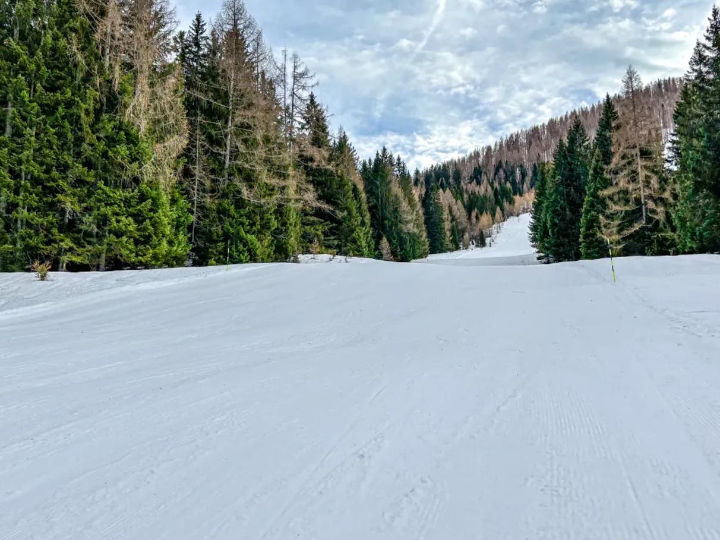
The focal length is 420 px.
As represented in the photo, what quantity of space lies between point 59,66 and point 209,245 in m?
8.13

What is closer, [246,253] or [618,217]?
[246,253]

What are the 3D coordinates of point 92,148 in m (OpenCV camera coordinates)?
(-9.22, -4.19, 14.67)

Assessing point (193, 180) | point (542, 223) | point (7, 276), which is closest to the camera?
point (7, 276)

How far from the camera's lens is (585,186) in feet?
111

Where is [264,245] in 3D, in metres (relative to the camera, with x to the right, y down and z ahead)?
(-4.50, -1.15, 19.93)

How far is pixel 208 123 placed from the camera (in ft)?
63.8

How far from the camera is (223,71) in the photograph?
19934 millimetres

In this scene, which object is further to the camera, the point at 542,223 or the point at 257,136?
the point at 542,223

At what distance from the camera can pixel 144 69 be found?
15535 millimetres

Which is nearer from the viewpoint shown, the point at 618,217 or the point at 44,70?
the point at 44,70

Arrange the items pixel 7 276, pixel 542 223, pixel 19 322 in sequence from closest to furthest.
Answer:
pixel 19 322, pixel 7 276, pixel 542 223

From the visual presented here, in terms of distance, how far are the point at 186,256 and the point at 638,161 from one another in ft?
76.8

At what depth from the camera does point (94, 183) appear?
14.9 metres

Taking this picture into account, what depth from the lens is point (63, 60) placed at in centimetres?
1468

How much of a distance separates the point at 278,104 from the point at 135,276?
14551mm

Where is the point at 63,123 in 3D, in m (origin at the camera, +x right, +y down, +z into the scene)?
(-9.80, -4.86, 14.07)

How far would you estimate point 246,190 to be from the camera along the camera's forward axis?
19101mm

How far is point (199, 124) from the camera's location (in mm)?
19376

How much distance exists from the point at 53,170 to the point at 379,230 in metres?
38.9

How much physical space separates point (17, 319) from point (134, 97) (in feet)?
32.7

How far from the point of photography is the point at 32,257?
14.0 metres

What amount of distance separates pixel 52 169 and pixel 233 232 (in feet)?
22.3
